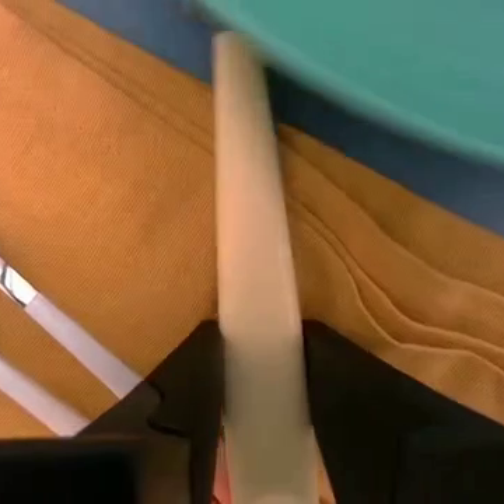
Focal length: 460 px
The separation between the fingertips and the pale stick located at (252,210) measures 1.2 in.
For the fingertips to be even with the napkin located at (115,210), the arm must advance 0.2 in.
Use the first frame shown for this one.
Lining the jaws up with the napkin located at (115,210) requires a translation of 1.3 in to the left and 1.2 in up.
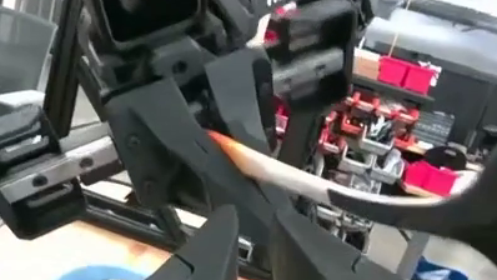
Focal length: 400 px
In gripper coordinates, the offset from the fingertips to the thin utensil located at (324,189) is 0.9 in to the right, 0.1 in up and 0.4 in forward.
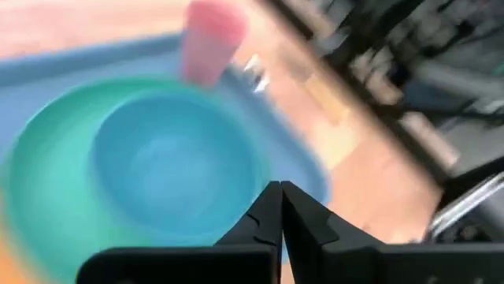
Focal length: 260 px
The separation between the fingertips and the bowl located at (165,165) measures 7.6 in.
